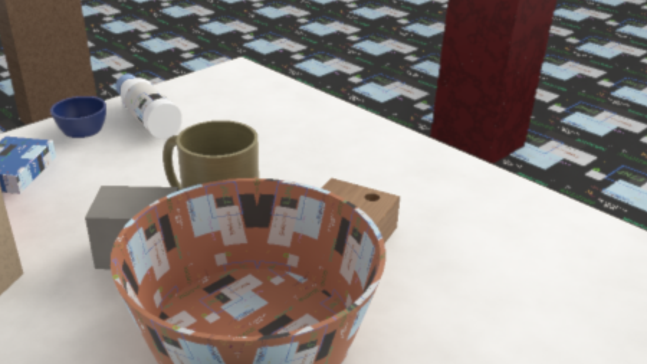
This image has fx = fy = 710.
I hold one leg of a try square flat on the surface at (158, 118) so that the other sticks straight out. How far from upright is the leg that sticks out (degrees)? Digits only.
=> 89
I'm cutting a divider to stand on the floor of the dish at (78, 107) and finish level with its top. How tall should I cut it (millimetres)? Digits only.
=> 22
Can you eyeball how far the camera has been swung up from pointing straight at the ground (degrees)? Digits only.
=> 60
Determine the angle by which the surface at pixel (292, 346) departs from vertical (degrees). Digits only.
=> 13
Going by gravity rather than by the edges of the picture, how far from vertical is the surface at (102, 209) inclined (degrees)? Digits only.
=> 90
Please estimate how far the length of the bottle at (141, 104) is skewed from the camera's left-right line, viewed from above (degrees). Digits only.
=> 56
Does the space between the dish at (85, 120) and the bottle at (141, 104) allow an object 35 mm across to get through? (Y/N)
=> N.
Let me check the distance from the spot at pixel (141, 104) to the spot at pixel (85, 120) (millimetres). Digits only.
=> 68
